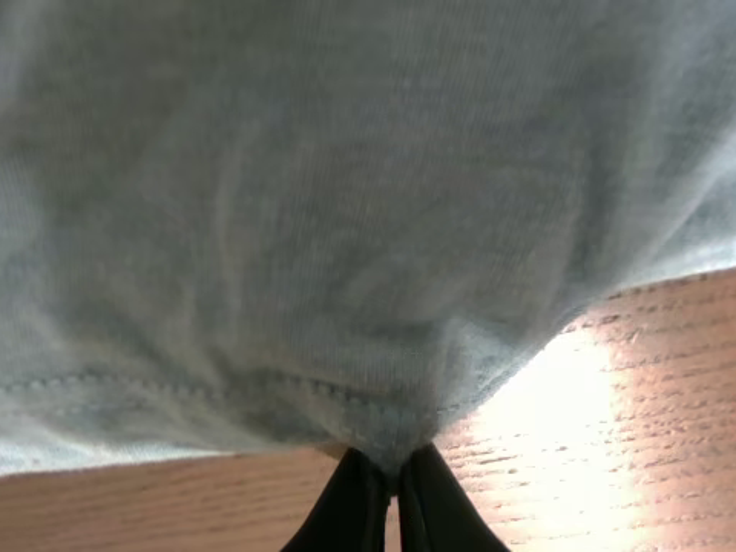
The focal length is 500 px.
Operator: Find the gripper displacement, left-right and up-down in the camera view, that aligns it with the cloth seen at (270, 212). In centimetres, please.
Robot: left 1.7 centimetres, then up 4.9 centimetres
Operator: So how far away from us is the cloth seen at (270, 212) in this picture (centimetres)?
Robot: 7.3 centimetres
